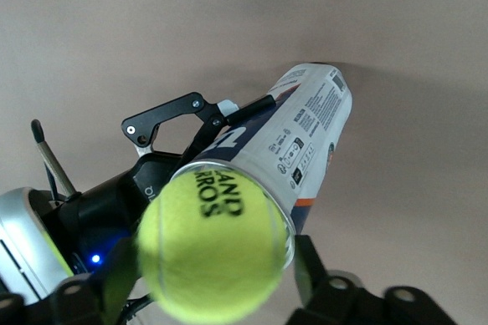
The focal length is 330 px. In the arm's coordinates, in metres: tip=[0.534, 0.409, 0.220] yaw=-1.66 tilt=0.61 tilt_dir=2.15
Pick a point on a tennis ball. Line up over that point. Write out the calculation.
Tennis ball: at (213, 249)
Where the gripper would land: (215, 245)
Offset right in the image ≈ 0.014 m
Offset up in the image ≈ 0.026 m
Image right, in the arm's axes = (cos(yaw), sin(yaw)) = (cos(-1.66), sin(-1.66)) = (-0.089, -0.996)
Image up, in the arm's axes = (-sin(yaw), cos(yaw)) = (0.996, -0.089)
Move = offset right × image right + offset up × image up = 0.014 × (-0.089, -0.996) + 0.026 × (0.996, -0.089) = (0.025, -0.016) m
Goal = tip + move = (0.534, 0.409) + (0.025, -0.016) = (0.559, 0.393) m
Distance to move = √(0.025² + (-0.016)²) = 0.030 m
Lined up before the move (within 0.02 m)? 0.030 ≥ 0.02, so no
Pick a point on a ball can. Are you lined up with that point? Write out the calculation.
Ball can: at (297, 139)
Where the gripper would land: (215, 245)
Offset right in the image ≈ 0.021 m
Offset up in the image ≈ 0.038 m
Image right, in the arm's axes = (cos(yaw), sin(yaw)) = (cos(-1.66), sin(-1.66)) = (-0.089, -0.996)
Image up, in the arm's axes = (-sin(yaw), cos(yaw)) = (0.996, -0.089)
Move = offset right × image right + offset up × image up = 0.021 × (-0.089, -0.996) + 0.038 × (0.996, -0.089) = (0.036, -0.024) m
Goal = tip + move = (0.534, 0.409) + (0.036, -0.024) = (0.570, 0.385) m
Distance to move = √(0.036² + (-0.024)²) = 0.043 m
Lined up (within 0.02 m)? 0.043 ≥ 0.02, so no
